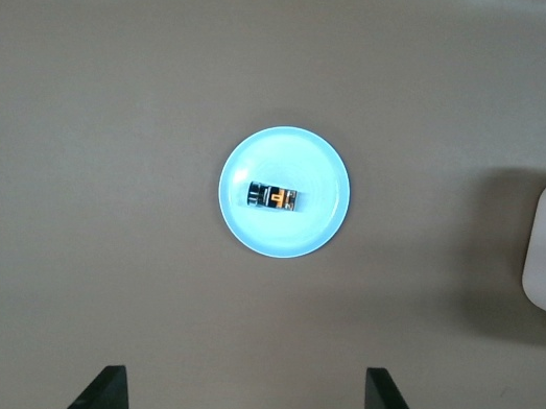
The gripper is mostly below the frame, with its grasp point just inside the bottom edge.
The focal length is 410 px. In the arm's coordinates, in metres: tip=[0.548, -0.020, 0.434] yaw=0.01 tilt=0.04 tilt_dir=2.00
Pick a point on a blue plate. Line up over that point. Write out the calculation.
Blue plate: pixel (321, 217)
Where the gripper would land: (269, 262)
Offset right in the image: about 0.077 m
Offset up in the image: about 0.065 m
Image right, in the arm's axes = (cos(yaw), sin(yaw)) = (cos(0.01), sin(0.01)) = (1.000, 0.010)
Image up, in the arm's axes = (-sin(yaw), cos(yaw)) = (-0.010, 1.000)
Move = offset right * image right + offset up * image up = 0.077 * (1.000, 0.010) + 0.065 * (-0.010, 1.000) = (0.076, 0.066) m
Target = tip + move = (0.548, -0.020) + (0.076, 0.066) = (0.624, 0.046) m
Distance to move = sqrt(0.076^2 + 0.066^2) = 0.101 m
Lined up to begin with (within 0.02 m)? 0.101 >= 0.02, so no
